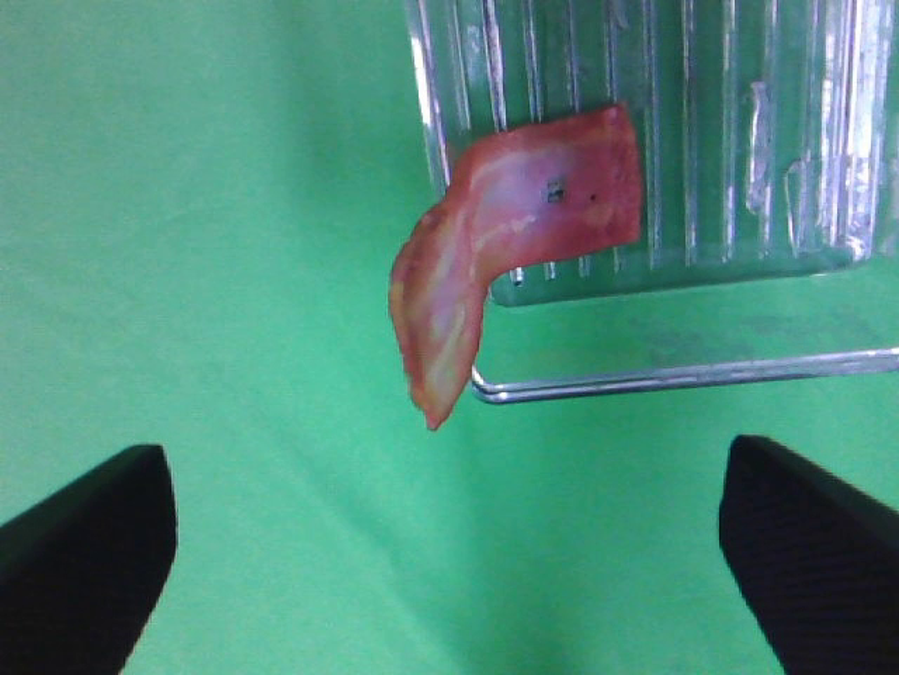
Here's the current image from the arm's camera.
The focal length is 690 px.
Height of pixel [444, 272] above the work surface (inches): 3
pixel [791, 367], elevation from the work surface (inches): 2
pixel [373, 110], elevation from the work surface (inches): 0
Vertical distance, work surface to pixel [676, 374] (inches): 2
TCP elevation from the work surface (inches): 5
